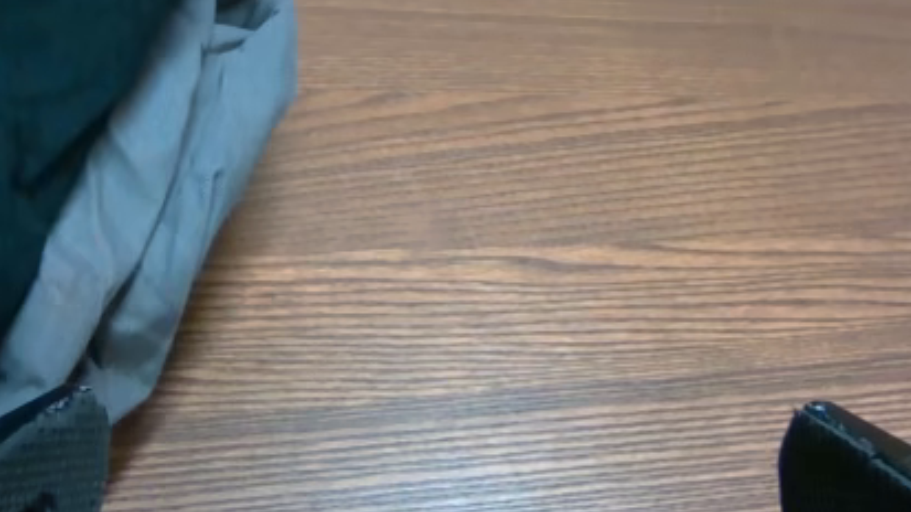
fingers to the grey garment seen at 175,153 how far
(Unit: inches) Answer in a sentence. Right now, the grey garment seen at 175,153 is 5.7 inches from the gripper tips.
